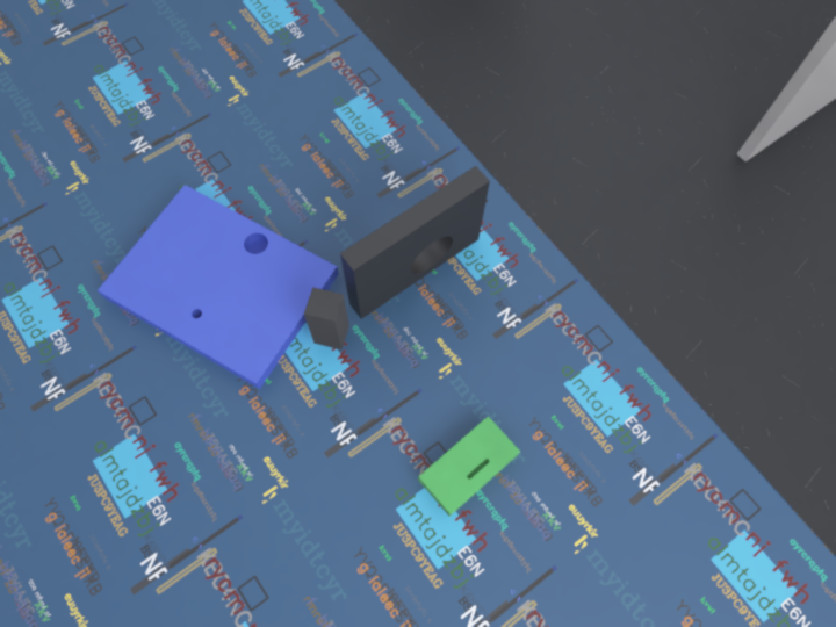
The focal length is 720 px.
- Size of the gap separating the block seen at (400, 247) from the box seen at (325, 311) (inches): 0.5
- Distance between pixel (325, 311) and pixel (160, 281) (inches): 7.3
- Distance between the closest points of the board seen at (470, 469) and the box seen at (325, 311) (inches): 5.5
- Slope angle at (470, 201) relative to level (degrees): 89
